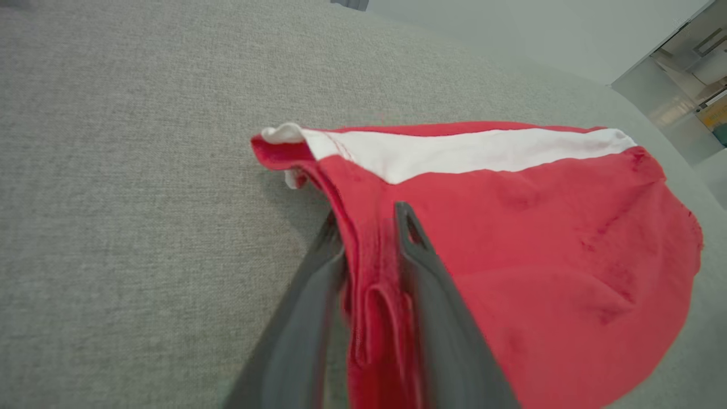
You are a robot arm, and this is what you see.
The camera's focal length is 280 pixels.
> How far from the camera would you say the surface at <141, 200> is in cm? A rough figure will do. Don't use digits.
twelve centimetres
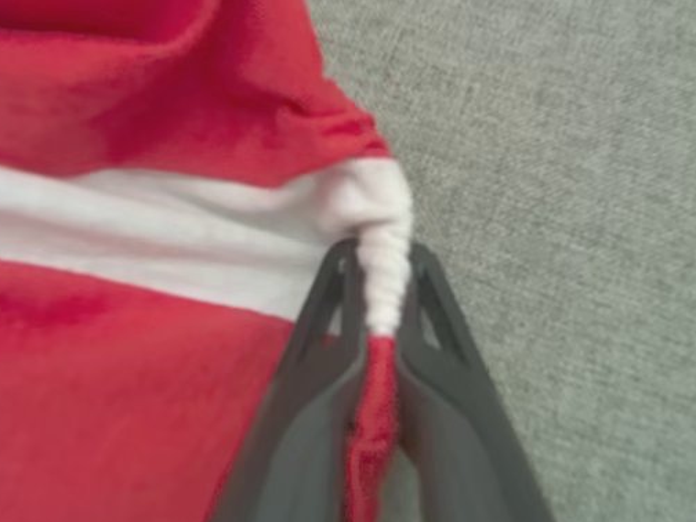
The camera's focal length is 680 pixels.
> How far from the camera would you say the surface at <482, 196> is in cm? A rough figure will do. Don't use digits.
eleven centimetres
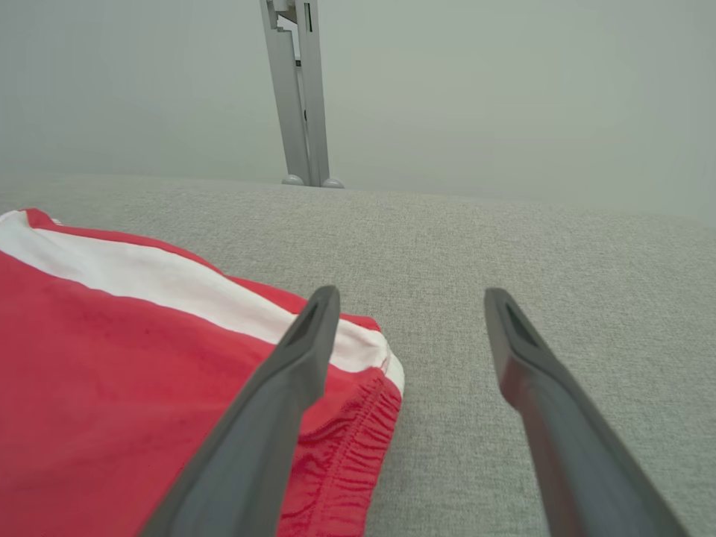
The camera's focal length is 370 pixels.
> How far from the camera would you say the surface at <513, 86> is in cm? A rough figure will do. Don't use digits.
fifty-four centimetres
